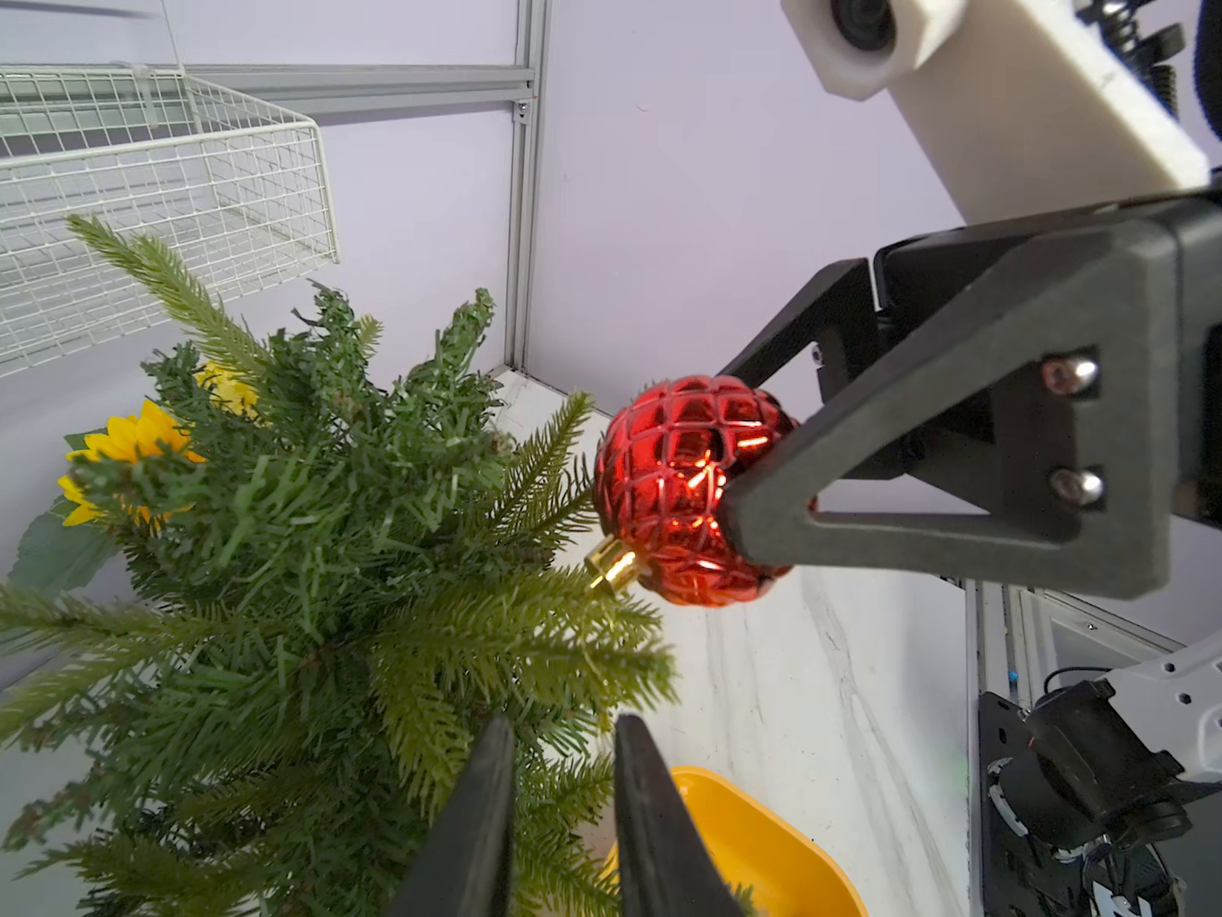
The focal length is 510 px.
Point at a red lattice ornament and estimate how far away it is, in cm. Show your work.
Position in the image: (703, 425)
Edge pixels: (688, 604), (698, 376)
Apparent size = √((698 - 688)² + (604 - 376)²) = 228 px
Physical size ≈ 5.5 cm
Depth = focal length · physical size / apparent size = 510 · 5.5 / 228 = 12.3 cm
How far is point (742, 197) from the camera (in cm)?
62.6
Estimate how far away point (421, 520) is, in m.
0.146
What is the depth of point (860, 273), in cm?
16.2
